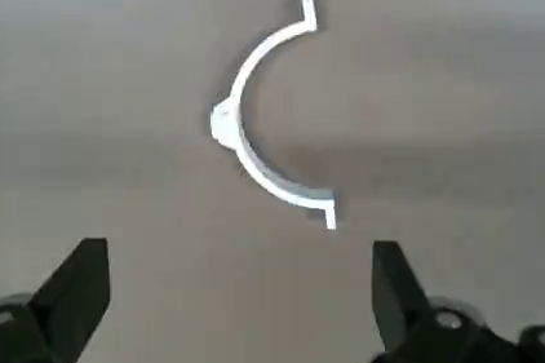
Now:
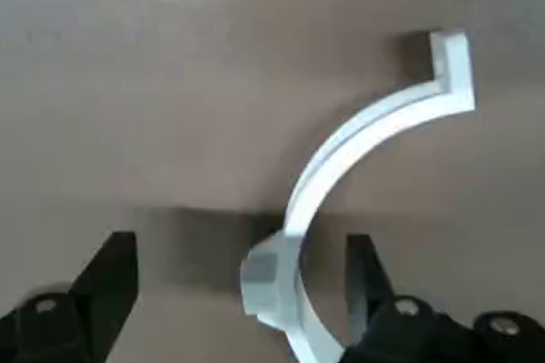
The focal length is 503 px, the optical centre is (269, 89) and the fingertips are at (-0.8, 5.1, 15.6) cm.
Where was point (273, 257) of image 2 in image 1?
[226, 113]
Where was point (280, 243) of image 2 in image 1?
[227, 100]
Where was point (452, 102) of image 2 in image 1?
[307, 26]
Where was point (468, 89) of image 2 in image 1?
[314, 18]
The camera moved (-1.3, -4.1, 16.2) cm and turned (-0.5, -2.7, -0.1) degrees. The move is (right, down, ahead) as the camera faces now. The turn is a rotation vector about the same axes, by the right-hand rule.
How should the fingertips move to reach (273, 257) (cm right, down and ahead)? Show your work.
In image 1: (226, 113)
Lens distortion: small
Corrected for the turn = (226, 113) rotated by (0.5, 2.7, 0.1) degrees = (250, 108)
Disparity in y = 108 - 257 = -149 px
Pixels from centre = 108 - 89 = 19 px
Depth = (focal length * move down - pixels from centre * move ahead) / disparity = (503 * (-4.1) - 19 * 16.2) / (-149) = (-2062.3 - 307.8) / (-149) = -2370.1 / (-149) = 15.9 cm
Right of the camera = (x - centre x) * depth / focal length = (273 - 269) * 15.9 / 503 = 0.1 cm
Down from the camera = (y - centre y) * depth / focal length = (257 - 89) * 15.9 / 503 = 5.3 cm
From the fingertips = (right, down, depth) - fingertips = (0.1, 5.3, 15.9) - (-0.8, 5.1, 15.6) = (0.9, 0.2, 0.3) cm
Between the fingers? yes
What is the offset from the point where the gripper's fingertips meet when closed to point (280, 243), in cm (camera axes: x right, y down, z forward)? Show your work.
In image 1: (227, 100)
Lens distortion: small
Corrected for the turn = (227, 100) rotated by (0.5, 2.7, 0.1) degrees = (251, 96)
Disparity in y = 96 - 243 = -147 px
Pixels from centre = 96 - 89 = 7 px
Depth = (focal length * move down - pixels from centre * move ahead) / disparity = (503 * (-4.1) - 7 * 16.2) / (-147) = (-2062.3 - 113.4) / (-147) = -2175.7 / (-147) = 14.8 cm
Right of the camera = (x - centre x) * depth / focal length = (280 - 269) * 14.8 / 503 = 0.3 cm
Down from the camera = (y - centre y) * depth / focal length = (243 - 89) * 14.8 / 503 = 4.5 cm
From the fingertips = (right, down, depth) - fingertips = (0.3, 4.5, 14.8) - (-0.8, 5.1, 15.6) = (1.1, -0.6, -0.8) cm
Between the fingers? yes
